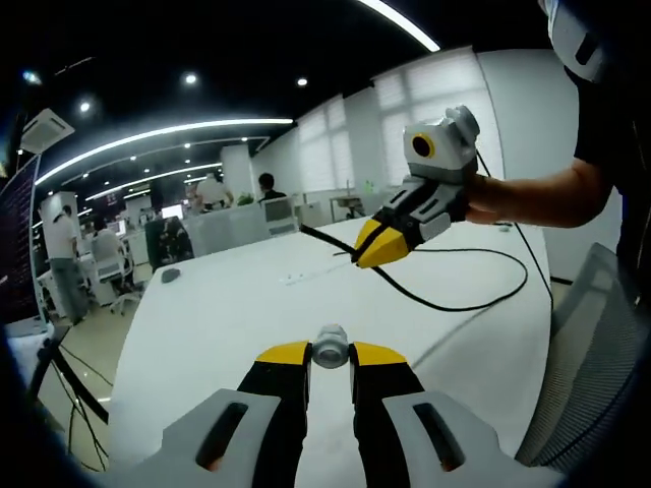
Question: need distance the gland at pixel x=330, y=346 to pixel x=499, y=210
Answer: 24.0 cm

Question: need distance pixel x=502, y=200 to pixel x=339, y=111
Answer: 404.8 cm

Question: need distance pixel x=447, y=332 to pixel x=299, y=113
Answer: 524.9 cm

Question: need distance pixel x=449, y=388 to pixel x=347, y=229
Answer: 104.1 cm

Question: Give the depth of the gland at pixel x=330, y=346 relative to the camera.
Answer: 11.7 cm

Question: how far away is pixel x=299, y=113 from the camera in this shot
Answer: 431.3 cm

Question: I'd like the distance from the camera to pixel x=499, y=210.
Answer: 19.6 cm

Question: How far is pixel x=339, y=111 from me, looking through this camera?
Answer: 341.4 cm

